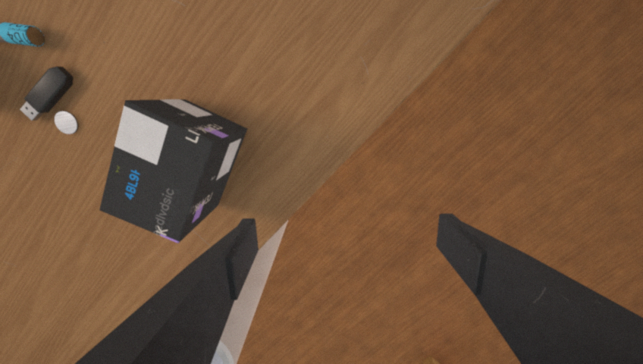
Tell me if the battery @ [21, 34] is farther away than the coin @ [66, 122].
A) Yes
B) No

B

Give the 3D distance separating the battery @ [21, 34] and the box @ [169, 165].
A) 18.0 inches
B) 6.5 inches
C) 10.8 inches
D) 29.9 inches

B

Which sits in front relative to the camera, the box @ [169, 165] or point [430, 182]?
A) the box @ [169, 165]
B) point [430, 182]

A

distance the plug @ [47, 92] and the coin @ [66, 122]
A) 1.5 inches
B) 1.0 inches

B

Which is closer to the camera if you compare the plug @ [47, 92] and point [435, 265]?
A) point [435, 265]
B) the plug @ [47, 92]

B

How far would I have to move to get from point [59, 58] to point [438, 125] in a straight line?
A) 66.2 inches
B) 38.0 inches

B

